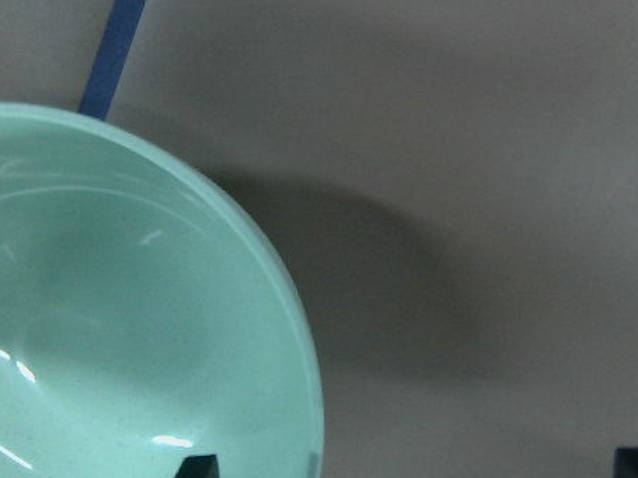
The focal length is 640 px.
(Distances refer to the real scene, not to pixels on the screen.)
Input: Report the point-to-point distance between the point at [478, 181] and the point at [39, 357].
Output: 15.7cm.
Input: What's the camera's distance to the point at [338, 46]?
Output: 20.6cm.
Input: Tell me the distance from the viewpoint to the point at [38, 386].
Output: 22.3cm.
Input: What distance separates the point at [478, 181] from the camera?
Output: 20.7cm.
